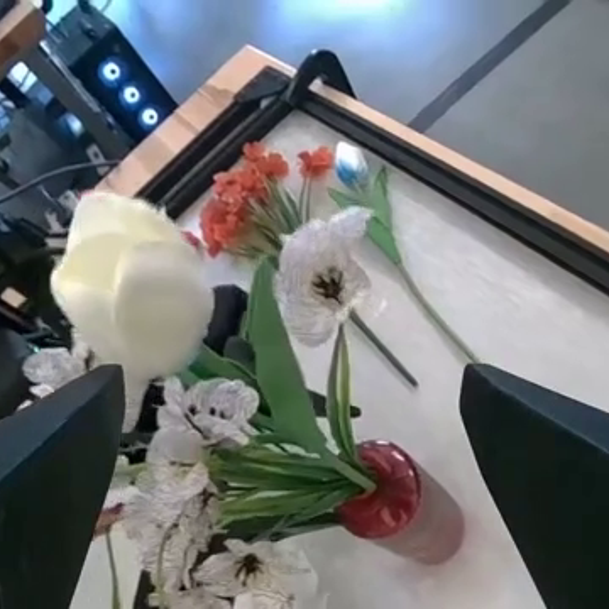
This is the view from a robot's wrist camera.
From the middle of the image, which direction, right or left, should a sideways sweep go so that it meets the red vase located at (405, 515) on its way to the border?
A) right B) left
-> A
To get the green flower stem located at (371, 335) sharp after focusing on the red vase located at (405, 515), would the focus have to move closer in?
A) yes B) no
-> B
